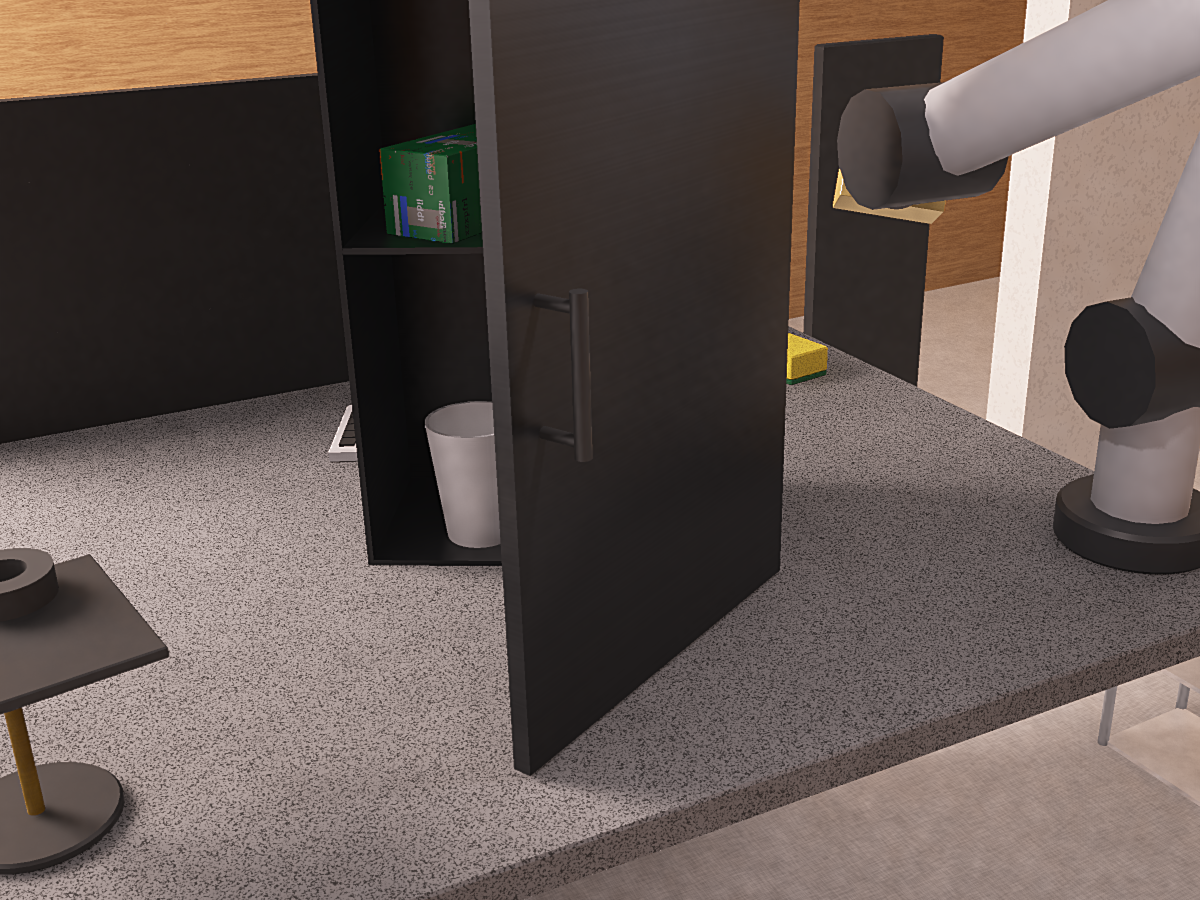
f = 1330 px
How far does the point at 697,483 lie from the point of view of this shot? In camera coordinates, the point at 697,483 has a depth of 97.9cm.
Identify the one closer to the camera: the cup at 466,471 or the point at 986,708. The nearer to the camera, of the cup at 466,471 and the point at 986,708, is the point at 986,708.
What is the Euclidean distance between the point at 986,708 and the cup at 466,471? The point at 986,708 and the cup at 466,471 are 46.3cm apart.
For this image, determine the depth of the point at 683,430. From where the picture was taken, the point at 683,430 is about 94.5cm away.
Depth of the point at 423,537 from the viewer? Relative to the camera, the point at 423,537 sits at a depth of 119.7cm.
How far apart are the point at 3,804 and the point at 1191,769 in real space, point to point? The point at 3,804 and the point at 1191,769 sit about 186.7cm from each other.
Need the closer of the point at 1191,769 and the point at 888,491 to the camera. Between the point at 1191,769 and the point at 888,491, the one closer to the camera is the point at 888,491.
